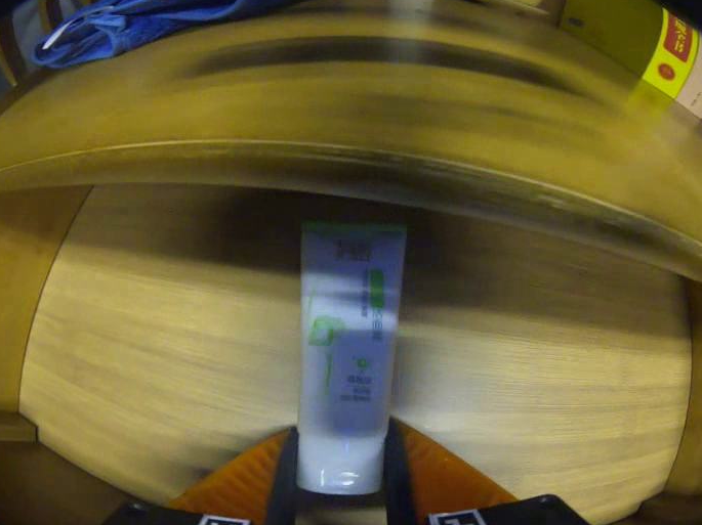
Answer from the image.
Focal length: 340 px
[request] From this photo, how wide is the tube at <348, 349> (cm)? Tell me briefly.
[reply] The tube at <348, 349> is approximately 4 centimetres in width.
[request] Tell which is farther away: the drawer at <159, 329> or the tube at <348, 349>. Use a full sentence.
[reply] Of the drawer at <159, 329> and the tube at <348, 349>, the one farther from the camera is the drawer.
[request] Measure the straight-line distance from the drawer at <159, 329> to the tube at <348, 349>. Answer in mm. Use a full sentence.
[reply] From the drawer at <159, 329> to the tube at <348, 349> it is 103 millimetres.
